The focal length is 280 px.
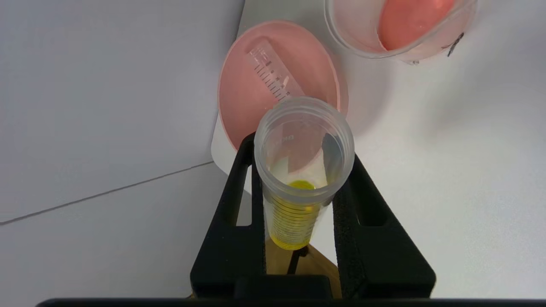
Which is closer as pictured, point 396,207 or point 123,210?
point 396,207

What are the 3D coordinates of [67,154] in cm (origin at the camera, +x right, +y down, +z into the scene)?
(-21.5, 0.3, 28.9)

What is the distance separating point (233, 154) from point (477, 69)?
31.6 cm

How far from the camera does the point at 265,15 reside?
1.118 feet

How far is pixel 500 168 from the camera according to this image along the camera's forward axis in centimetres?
23.3

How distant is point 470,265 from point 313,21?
0.970 ft

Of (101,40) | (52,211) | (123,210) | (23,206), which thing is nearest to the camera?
(101,40)

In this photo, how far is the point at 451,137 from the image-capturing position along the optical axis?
0.821 ft

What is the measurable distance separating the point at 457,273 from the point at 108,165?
40.1 cm

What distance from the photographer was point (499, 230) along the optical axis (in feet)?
0.80

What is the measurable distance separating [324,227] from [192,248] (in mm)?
353

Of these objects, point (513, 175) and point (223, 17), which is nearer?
point (513, 175)

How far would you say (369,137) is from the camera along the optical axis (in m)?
0.30

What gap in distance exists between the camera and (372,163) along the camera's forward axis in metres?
0.30

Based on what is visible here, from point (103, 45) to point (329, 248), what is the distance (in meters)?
0.34

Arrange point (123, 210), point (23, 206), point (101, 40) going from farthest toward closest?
point (123, 210) → point (23, 206) → point (101, 40)

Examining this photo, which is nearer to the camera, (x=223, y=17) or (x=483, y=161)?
(x=483, y=161)

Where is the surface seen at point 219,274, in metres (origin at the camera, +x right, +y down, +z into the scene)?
(-0.012, 0.030, 0.067)

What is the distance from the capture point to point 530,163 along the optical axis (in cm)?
22.1

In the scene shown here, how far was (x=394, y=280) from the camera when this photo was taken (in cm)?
6.3

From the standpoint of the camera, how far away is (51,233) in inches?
12.59

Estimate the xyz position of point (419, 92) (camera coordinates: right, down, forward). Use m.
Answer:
(0.141, -0.056, 0.259)

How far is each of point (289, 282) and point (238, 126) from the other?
0.27 m
